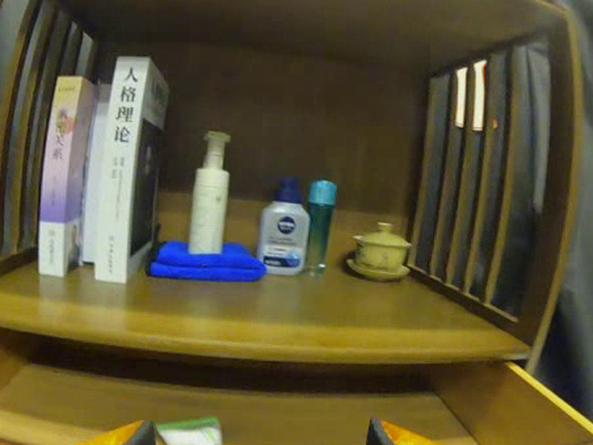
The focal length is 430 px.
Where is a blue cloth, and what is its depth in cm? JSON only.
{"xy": [230, 265], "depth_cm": 48.9}
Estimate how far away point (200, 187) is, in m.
0.53
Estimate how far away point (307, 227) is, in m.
0.56
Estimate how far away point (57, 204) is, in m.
0.40
